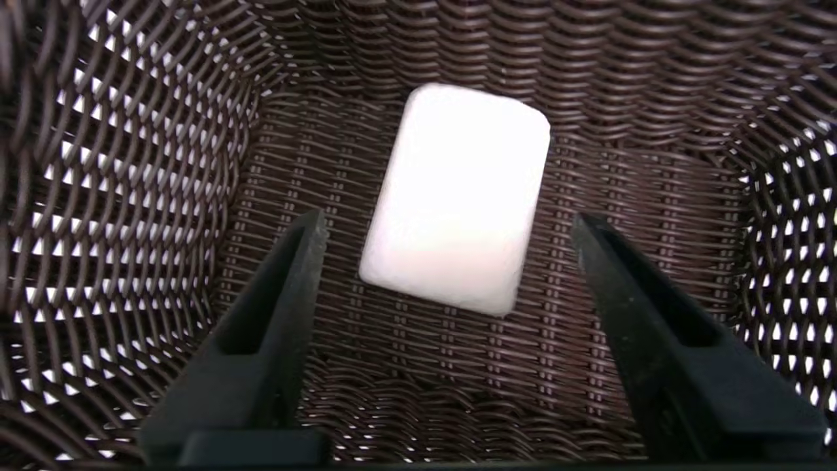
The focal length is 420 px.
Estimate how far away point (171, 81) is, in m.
0.168
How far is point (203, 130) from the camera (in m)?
0.186
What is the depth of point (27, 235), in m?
0.132
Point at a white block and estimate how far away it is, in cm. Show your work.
Location: (458, 197)
Edges: (433, 300), (484, 92)
Span in pixels = √((484 - 433)² + (300 - 92)²) = 214 px
Actual span ≈ 9.2 cm
Depth = focal length × actual span / span in pixels = 420 × 9.2 / 214 = 18.1 cm
